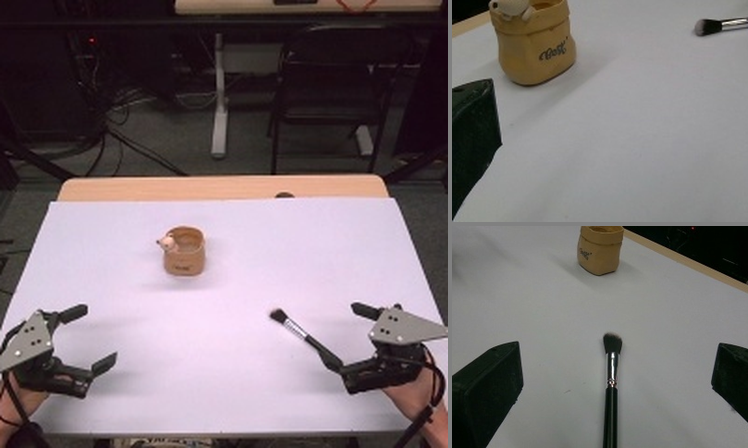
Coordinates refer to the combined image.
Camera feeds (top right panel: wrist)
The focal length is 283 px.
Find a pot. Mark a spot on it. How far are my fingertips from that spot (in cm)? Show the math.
Where the fingertips would meet: pixel (640, 93), depth ≈ 11.2 cm
Pot: pixel (536, 39), depth ≈ 27.2 cm
Forward = object depth - fingertip depth = 27.2 - 11.2 = 16.0 cm
Right of the fingertips ≈ -8.6 cm
Down from the fingertips ≈ -4.9 cm
Total distance = √(forward² + right² + down²) = √(16.0² + (-8.6)² + (-4.9)²) = 18.8 cm
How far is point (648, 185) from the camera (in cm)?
19.7
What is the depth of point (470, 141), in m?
0.074
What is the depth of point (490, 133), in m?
0.084
